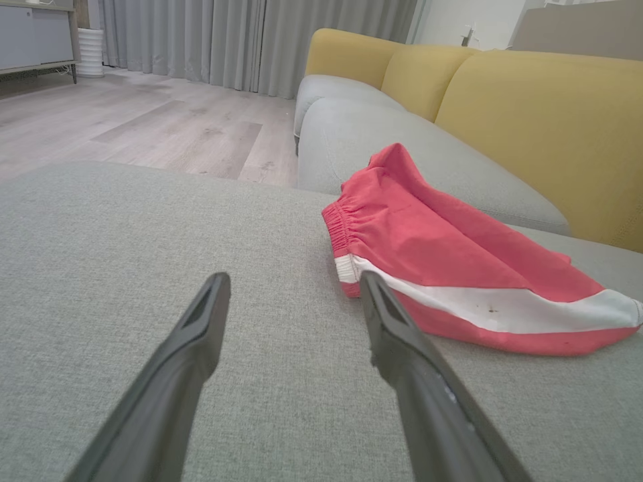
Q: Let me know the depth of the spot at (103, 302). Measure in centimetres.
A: Approximately 21.2 centimetres.
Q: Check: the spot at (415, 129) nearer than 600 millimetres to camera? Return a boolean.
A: False
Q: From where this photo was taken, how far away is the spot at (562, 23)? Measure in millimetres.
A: Approximately 1393 millimetres.
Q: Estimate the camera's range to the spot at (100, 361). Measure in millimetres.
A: Approximately 178 millimetres.
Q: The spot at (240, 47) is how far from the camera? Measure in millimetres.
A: Approximately 3282 millimetres.
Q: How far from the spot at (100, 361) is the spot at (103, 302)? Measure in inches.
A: Approximately 1.9 inches.
